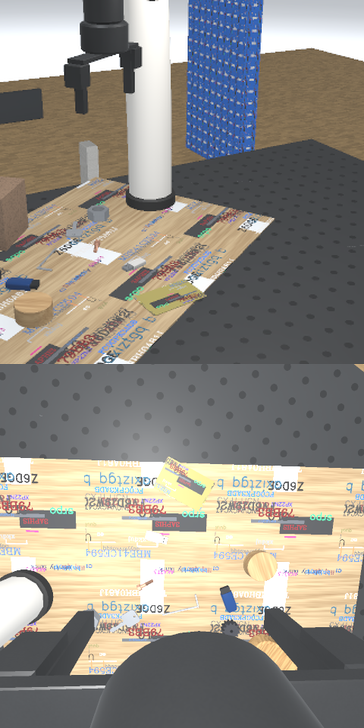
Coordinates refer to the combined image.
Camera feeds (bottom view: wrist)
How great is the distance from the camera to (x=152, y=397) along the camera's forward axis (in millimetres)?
357

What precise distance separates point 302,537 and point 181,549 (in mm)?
205

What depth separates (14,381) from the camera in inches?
13.32

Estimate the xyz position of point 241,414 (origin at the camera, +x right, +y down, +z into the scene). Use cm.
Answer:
(9.2, -20.6, 37.0)

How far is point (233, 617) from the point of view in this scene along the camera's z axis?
0.415 metres

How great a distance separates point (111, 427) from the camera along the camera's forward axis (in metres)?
0.358

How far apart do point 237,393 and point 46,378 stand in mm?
290

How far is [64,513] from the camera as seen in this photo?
0.369 m

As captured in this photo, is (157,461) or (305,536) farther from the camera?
(305,536)

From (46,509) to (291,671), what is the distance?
1.299 feet

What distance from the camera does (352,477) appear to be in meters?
0.395

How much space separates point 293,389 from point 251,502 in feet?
0.598

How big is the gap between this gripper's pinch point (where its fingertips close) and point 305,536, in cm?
34.1

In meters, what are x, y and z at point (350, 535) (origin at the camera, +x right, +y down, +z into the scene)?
(0.284, -0.017, 0.409)

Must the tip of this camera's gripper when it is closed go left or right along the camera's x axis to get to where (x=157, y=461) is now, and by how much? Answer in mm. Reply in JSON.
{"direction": "left", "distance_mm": 39}

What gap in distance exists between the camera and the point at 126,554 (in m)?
0.386

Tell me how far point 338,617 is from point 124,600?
37.9 centimetres

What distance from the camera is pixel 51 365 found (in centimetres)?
33.9

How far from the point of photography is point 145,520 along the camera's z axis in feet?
1.247

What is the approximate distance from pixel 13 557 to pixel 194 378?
1.329 feet

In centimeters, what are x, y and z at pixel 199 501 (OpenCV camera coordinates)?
(2.8, -7.2, 38.1)
